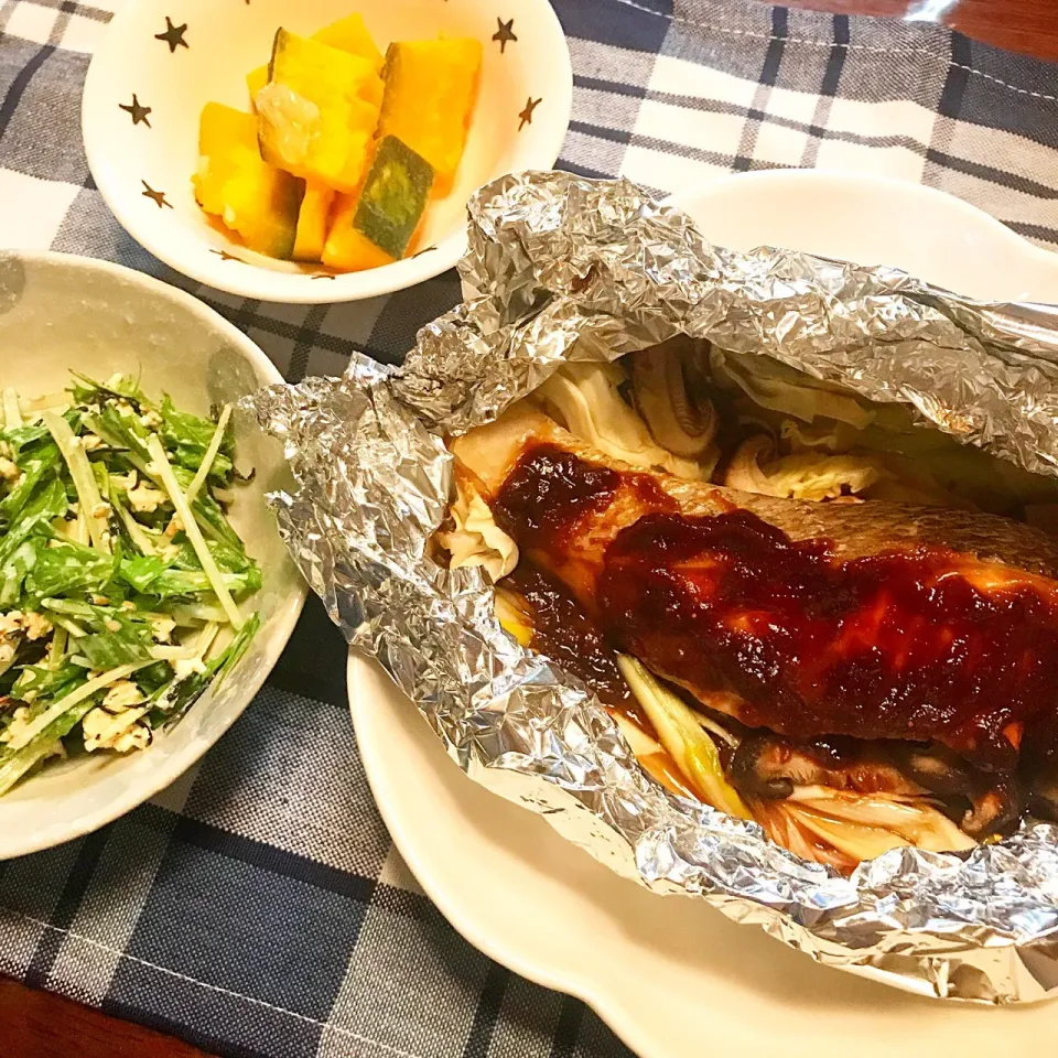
distance from camera to the pumpkin chunk with green skin near (x=317, y=111)? Round it.
Answer:
Roughly 40 cm.
What's the camera depth reading for point (x=854, y=323)? Round it.
Answer:
Roughly 34 cm.
Work out how far the sliced mushroom near (x=814, y=767) is from the camera's viewpoint. Round it.
Answer:
Roughly 36 cm.
Estimate the camera's range to the shredded cabbage near (x=607, y=418). Round it.
Answer:
Roughly 38 cm.
how far away is point (x=220, y=857) from the camera in this shot
Round it.
Answer:
Roughly 37 cm.
Less than 23 cm from the camera: is that where point (x=935, y=649) is? Yes or no?
Answer:
No.
